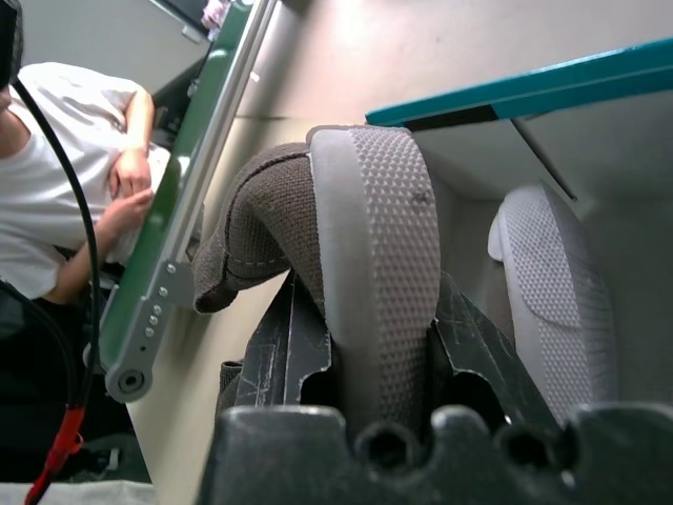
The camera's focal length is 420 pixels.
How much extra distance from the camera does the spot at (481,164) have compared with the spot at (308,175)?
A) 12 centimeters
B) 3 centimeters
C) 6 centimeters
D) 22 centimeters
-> A)
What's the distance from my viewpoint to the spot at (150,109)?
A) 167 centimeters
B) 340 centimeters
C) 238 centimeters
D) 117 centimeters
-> D)
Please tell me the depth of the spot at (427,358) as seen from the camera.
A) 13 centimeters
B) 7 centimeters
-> B)
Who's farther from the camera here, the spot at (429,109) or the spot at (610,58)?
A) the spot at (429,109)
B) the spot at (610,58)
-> A)
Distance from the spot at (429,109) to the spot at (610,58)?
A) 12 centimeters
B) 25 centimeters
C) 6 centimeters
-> C)
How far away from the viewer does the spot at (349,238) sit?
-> 6 centimeters
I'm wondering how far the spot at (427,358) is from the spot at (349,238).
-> 2 centimeters
